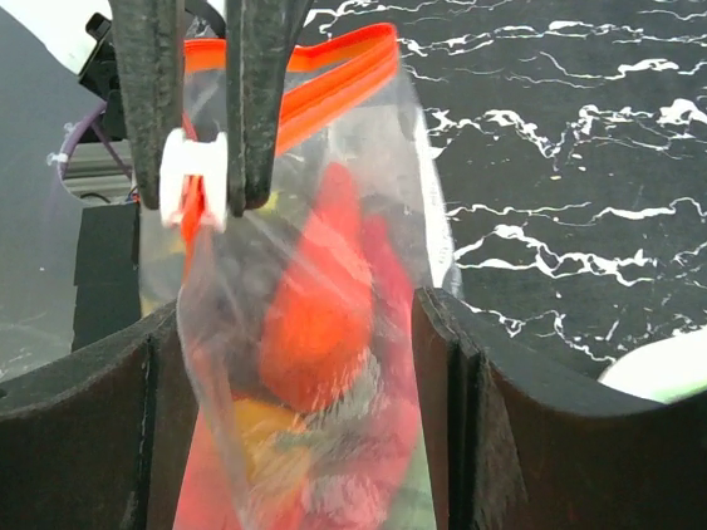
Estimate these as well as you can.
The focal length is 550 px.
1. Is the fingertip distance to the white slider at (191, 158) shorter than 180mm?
Yes.
